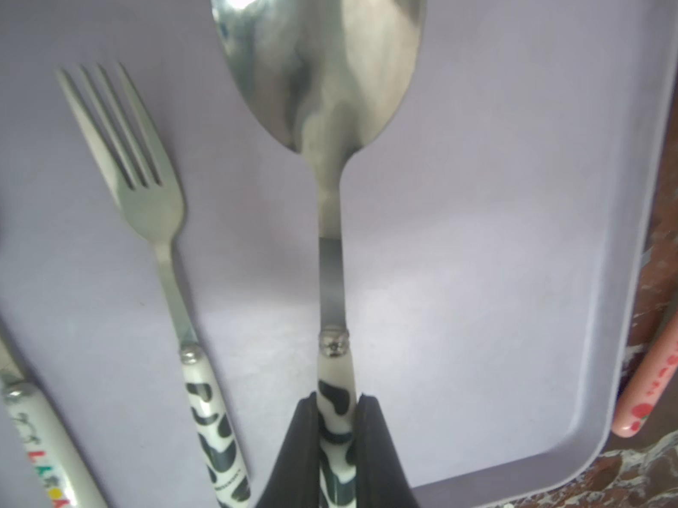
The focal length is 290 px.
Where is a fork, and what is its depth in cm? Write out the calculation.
Location: (143, 183)
Opposite edges: (95, 70), (245, 467)
Apparent size = sqrt((245 - 95)^2 + (467 - 70)^2) = 424 px
Physical size: about 16.5 cm
Depth = focal length * physical size / apparent size = 290 * 16.5 / 424 = 11.3 cm
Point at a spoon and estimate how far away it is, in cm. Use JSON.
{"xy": [46, 440], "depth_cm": 11.8}
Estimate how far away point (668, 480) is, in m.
0.195
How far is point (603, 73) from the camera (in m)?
0.115
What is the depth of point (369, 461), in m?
0.067
